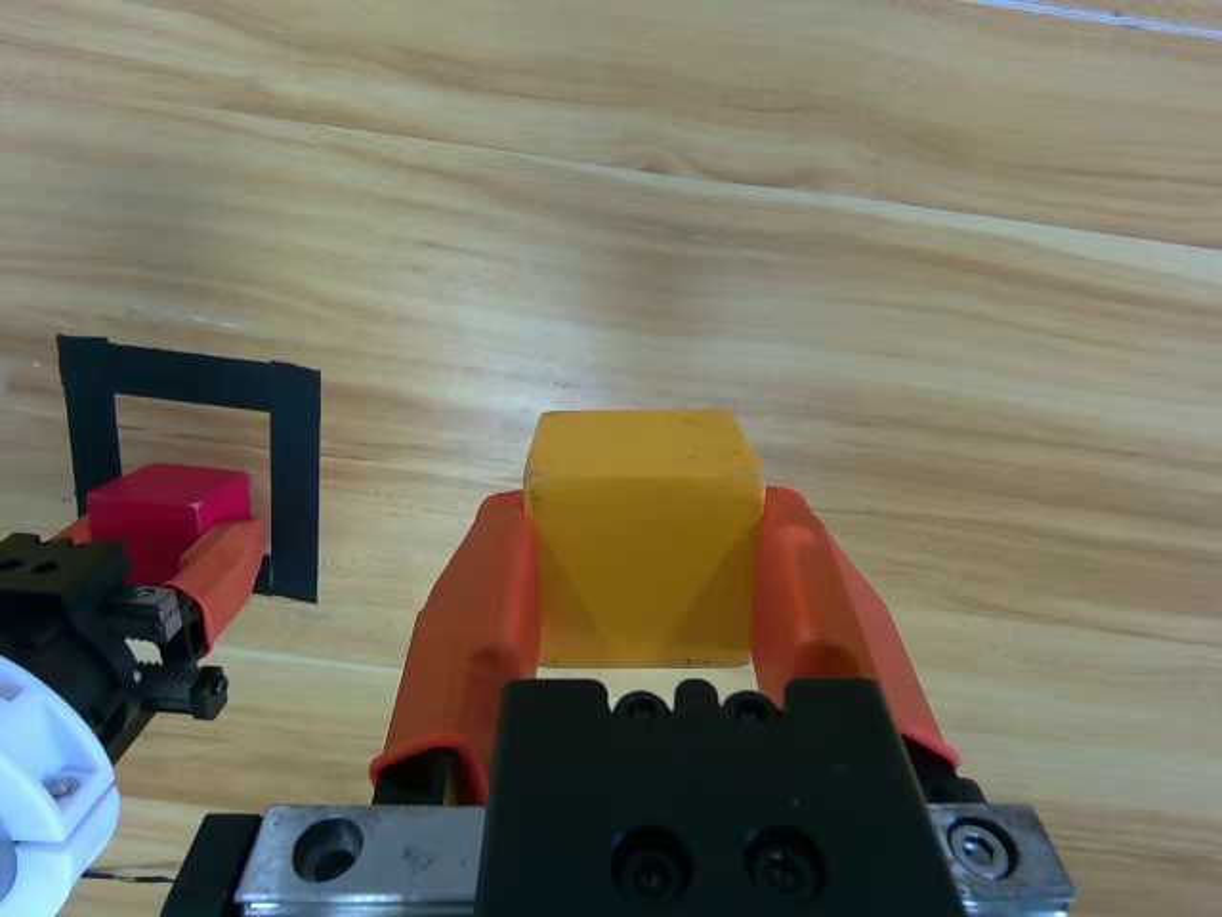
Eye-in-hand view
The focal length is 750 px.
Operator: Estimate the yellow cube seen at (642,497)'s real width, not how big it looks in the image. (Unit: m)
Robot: about 0.038 m
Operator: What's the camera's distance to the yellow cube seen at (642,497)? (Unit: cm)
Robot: about 12.8 cm
